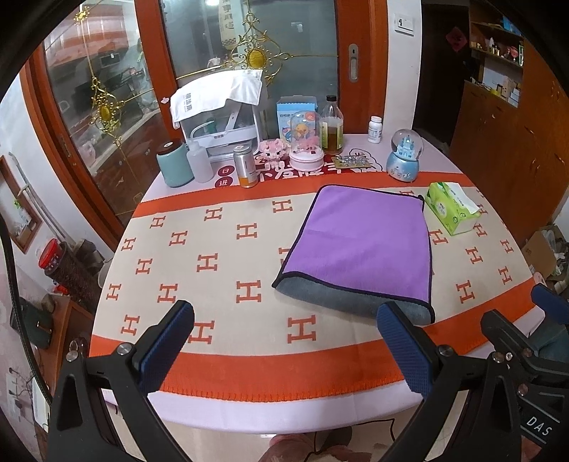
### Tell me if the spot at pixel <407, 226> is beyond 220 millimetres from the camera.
yes

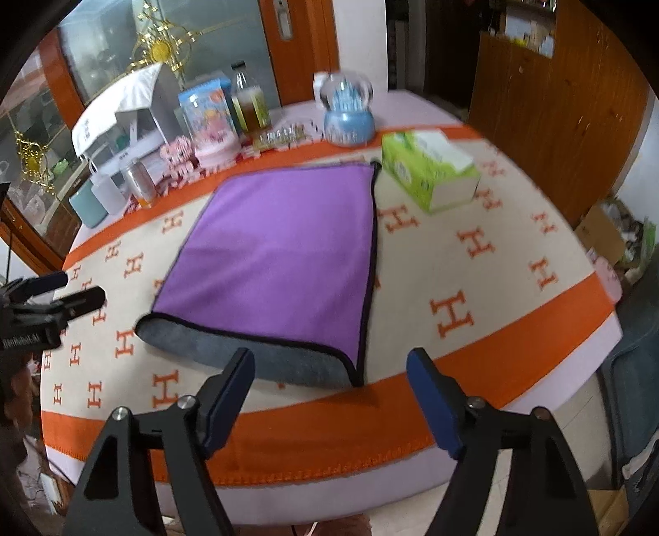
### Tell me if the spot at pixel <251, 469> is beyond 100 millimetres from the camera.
yes

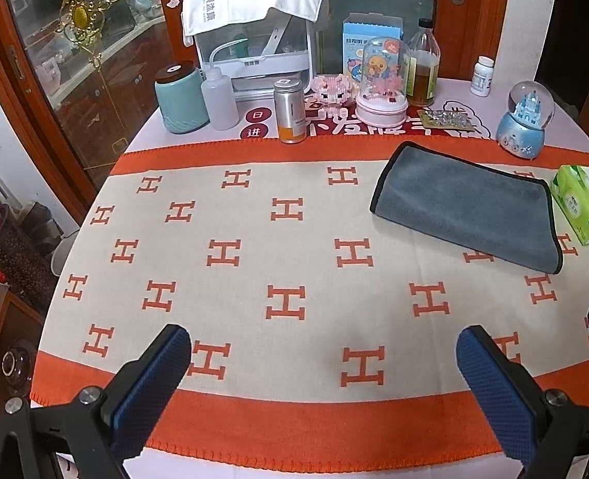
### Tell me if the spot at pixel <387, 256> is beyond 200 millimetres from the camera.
yes

